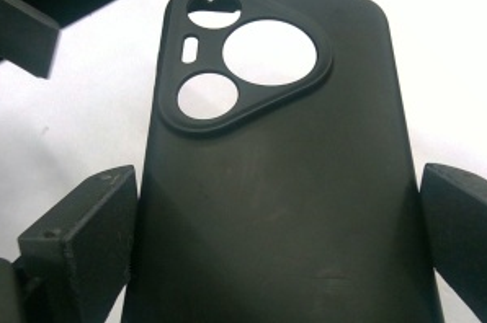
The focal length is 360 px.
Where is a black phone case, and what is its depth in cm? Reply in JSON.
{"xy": [283, 297], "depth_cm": 7.8}
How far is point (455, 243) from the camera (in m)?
0.078
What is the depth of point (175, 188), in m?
0.089
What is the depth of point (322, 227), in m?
0.084
